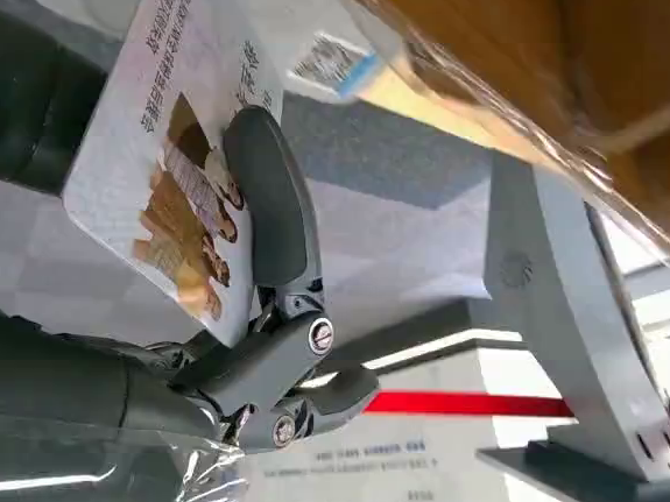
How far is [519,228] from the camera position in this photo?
4.100ft

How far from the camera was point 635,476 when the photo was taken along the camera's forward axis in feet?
3.211

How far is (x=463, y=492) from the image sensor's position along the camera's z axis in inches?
118.43

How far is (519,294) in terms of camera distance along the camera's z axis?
48.34 inches

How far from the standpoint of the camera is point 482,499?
2895 millimetres

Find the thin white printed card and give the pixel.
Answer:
(169, 167)

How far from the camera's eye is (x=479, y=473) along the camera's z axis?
293.7 centimetres

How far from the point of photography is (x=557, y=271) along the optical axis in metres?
1.156

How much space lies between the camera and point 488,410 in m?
1.019
